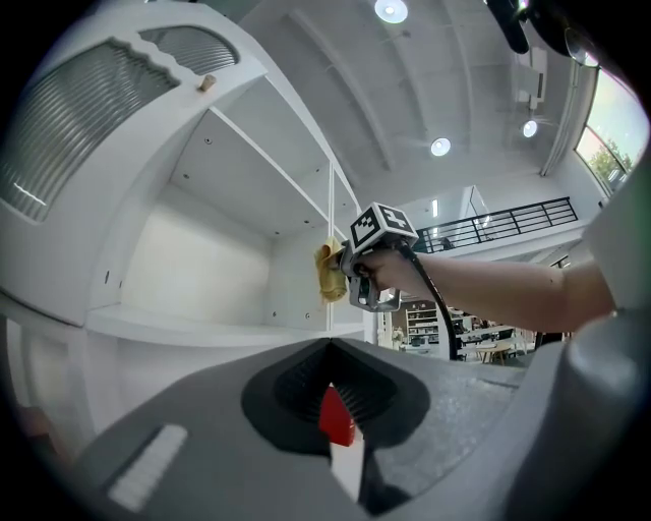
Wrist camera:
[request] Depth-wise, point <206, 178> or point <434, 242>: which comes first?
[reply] Point <206, 178>
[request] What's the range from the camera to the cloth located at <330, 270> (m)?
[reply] 0.353 metres
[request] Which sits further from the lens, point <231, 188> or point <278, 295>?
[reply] Point <278, 295>
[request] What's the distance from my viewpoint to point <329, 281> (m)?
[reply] 0.347 metres
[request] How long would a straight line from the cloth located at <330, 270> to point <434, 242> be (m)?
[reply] 4.403 metres
